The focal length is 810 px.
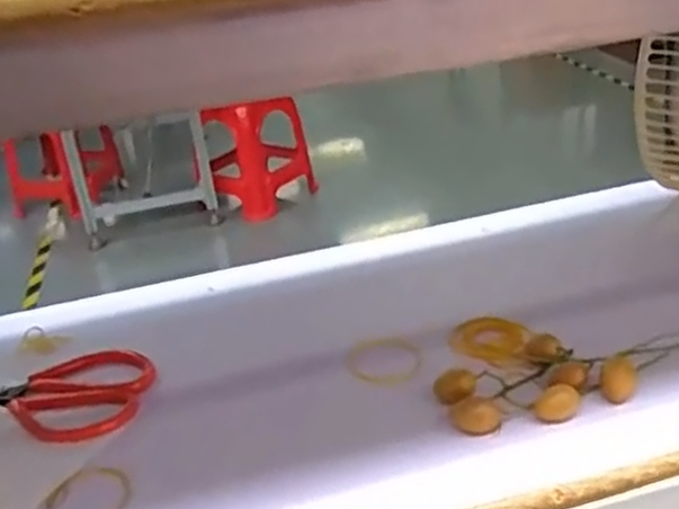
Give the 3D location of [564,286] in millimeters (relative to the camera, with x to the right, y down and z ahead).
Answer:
(178, 24, 620)

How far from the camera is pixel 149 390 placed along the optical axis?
0.509m

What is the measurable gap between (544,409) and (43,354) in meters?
0.341

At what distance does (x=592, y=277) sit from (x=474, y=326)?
15.1cm

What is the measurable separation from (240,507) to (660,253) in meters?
0.374

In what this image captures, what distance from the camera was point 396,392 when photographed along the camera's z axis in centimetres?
47.9

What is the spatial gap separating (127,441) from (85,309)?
16.8cm

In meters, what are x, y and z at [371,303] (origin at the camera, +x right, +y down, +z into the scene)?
(0.026, 0.035, 0.603)

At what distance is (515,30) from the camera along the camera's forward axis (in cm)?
29.2

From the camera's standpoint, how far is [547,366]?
47.0 cm

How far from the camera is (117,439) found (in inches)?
18.53

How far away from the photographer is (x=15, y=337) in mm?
580

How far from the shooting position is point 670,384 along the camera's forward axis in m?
0.438

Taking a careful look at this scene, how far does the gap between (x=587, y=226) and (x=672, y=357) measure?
183 mm

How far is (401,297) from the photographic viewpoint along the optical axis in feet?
2.010

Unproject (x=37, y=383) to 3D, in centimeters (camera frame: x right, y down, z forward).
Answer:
(-18.4, 7.8, 52.1)

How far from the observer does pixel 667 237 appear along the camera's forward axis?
1.996 ft
